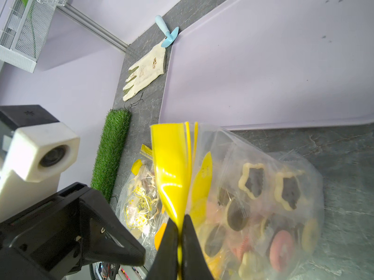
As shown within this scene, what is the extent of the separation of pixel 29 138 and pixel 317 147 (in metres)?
0.27

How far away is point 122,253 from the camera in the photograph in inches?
5.63

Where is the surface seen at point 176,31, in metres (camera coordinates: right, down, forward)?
(-0.032, -0.300, 0.455)

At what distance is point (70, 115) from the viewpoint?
63.1 cm

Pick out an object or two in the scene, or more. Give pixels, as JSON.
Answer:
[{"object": "ziploc bag", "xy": [267, 210]}, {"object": "cookies", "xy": [281, 247]}]

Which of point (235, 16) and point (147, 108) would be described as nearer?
point (235, 16)

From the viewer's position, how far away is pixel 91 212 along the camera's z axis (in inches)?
5.66

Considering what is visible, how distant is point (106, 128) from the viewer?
1.917ft

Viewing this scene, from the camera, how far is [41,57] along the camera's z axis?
565 mm

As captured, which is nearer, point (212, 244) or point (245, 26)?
point (212, 244)

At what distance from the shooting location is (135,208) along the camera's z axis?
348 millimetres

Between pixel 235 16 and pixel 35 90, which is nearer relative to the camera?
pixel 235 16

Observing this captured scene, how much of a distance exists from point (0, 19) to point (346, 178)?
91.9 cm

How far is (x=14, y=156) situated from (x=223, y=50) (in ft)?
1.14

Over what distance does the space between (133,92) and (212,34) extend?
334mm

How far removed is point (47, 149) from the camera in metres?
0.09

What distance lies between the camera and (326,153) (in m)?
0.19

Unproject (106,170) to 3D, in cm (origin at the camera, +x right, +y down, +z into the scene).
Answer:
(-26.8, 9.4, 50.9)
